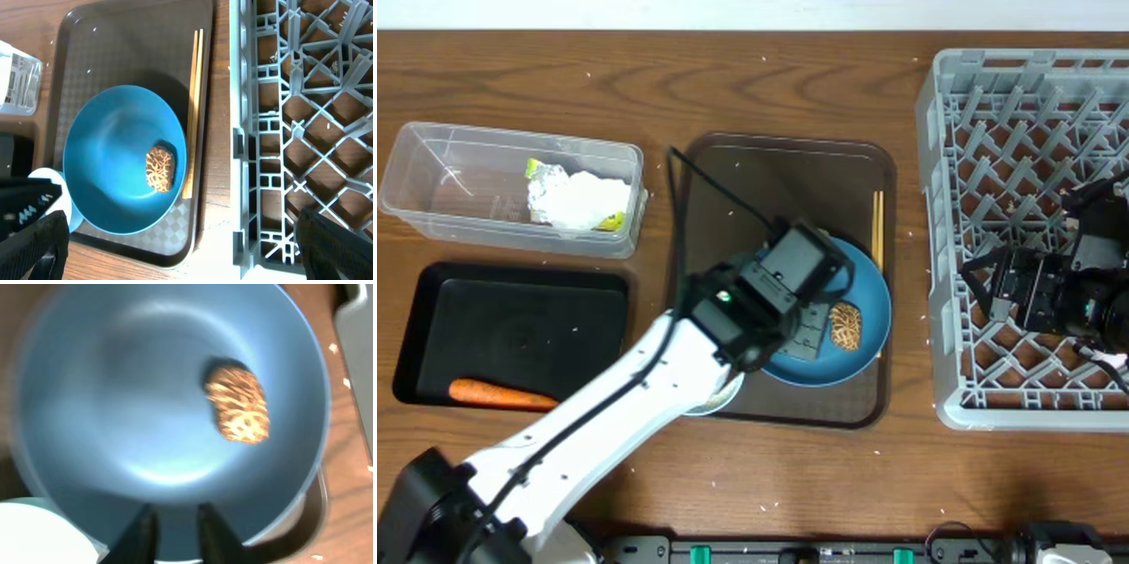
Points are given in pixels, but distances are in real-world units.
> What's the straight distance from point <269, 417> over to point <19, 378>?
Around 18.1 cm.
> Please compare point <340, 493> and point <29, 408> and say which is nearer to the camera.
Point <29, 408> is in front.
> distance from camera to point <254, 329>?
Close to 20.8 cm.
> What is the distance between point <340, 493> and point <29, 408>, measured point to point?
roughly 26.1 cm
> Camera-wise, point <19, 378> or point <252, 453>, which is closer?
That would be point <19, 378>.
